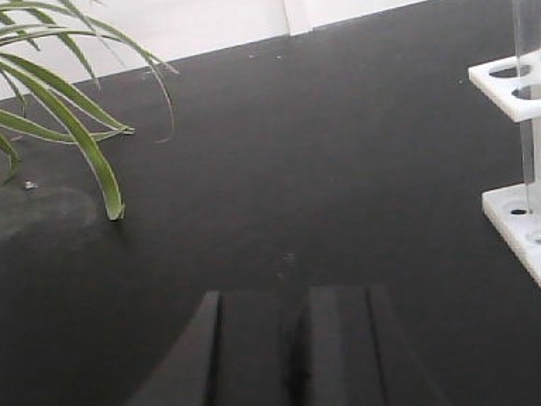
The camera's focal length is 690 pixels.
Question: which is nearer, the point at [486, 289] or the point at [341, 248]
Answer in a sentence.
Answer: In this photo, of the point at [486, 289] and the point at [341, 248], the one closer to the camera is the point at [486, 289].

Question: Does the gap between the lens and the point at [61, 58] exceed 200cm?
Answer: No.

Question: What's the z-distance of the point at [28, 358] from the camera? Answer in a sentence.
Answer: The point at [28, 358] is at a depth of 40.3cm.

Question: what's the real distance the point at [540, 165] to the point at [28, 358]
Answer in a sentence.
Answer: distance from the point at [540, 165] to the point at [28, 358] is roughly 30.4cm

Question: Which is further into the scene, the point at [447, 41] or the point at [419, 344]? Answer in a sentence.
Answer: As for the point at [447, 41] and the point at [419, 344], the farther away is the point at [447, 41].

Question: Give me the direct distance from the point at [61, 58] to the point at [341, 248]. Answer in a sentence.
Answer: The vector from the point at [61, 58] to the point at [341, 248] has a length of 54.8cm.

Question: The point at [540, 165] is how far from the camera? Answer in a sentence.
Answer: The picture puts the point at [540, 165] at a depth of 37.6cm.

